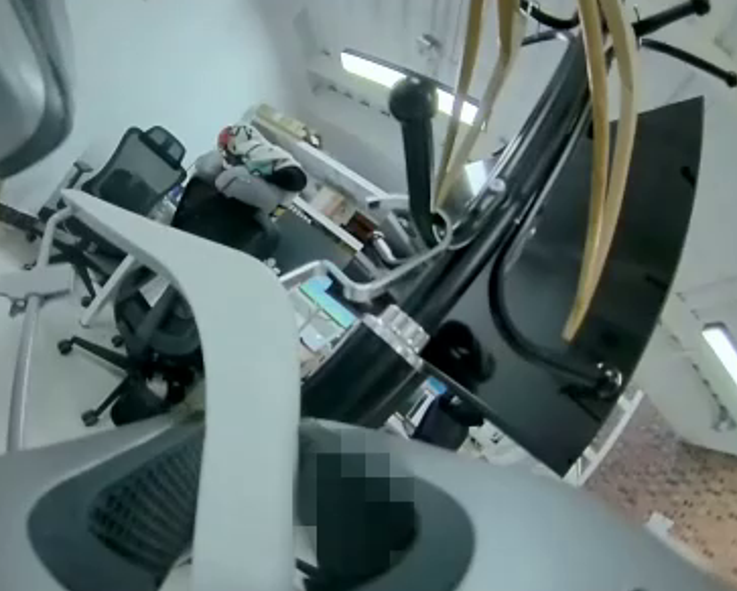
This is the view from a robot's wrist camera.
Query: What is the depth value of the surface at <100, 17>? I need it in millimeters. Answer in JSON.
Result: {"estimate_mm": 772}
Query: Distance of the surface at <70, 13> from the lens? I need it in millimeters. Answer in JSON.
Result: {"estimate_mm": 624}
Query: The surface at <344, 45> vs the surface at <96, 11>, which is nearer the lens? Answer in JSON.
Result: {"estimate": "surface at <96, 11>"}
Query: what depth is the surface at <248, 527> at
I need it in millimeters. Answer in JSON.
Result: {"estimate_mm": 72}
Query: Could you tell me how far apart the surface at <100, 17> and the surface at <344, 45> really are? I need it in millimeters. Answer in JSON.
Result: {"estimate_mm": 2198}
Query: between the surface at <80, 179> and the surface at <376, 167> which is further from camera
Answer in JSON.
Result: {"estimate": "surface at <376, 167>"}
